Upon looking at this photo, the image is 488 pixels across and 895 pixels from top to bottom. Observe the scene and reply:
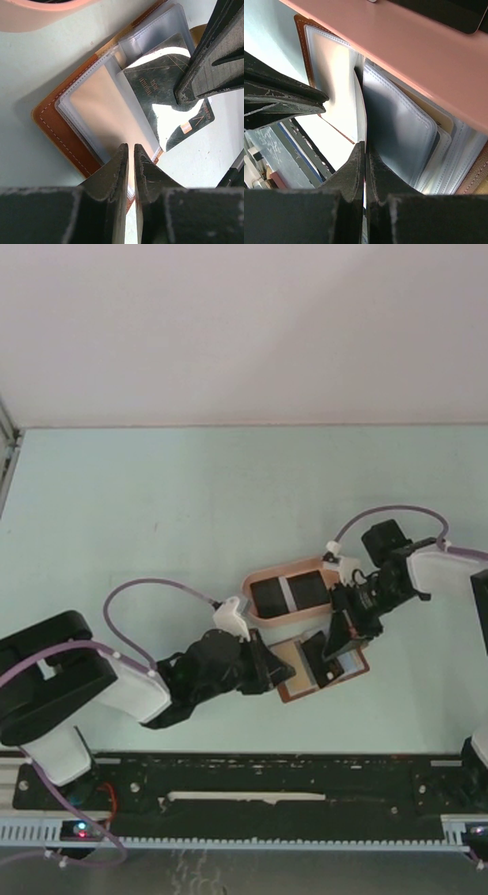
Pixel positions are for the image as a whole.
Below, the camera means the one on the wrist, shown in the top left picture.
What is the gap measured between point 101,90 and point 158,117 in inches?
2.10

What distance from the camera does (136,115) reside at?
157mm

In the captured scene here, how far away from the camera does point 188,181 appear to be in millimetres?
231

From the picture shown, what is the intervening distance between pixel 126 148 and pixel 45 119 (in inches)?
1.96

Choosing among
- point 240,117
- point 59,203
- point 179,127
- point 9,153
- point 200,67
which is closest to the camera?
point 59,203

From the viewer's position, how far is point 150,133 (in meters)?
0.166

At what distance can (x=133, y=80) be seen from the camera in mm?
149

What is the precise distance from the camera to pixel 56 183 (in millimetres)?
127

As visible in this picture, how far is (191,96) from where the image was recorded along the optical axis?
164 millimetres

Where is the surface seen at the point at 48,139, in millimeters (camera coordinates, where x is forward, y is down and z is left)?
(123, 10, 41)

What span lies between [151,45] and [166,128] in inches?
2.53

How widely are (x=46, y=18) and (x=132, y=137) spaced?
0.092 metres

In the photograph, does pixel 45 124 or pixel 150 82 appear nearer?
pixel 45 124

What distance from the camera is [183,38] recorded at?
16.4 centimetres

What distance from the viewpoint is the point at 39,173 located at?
12.0cm

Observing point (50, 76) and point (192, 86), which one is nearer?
point (50, 76)

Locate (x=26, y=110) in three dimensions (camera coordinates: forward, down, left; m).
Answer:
(0.115, -0.006, 0.049)

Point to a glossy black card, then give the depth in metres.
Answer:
[161, 81], 0.158 metres
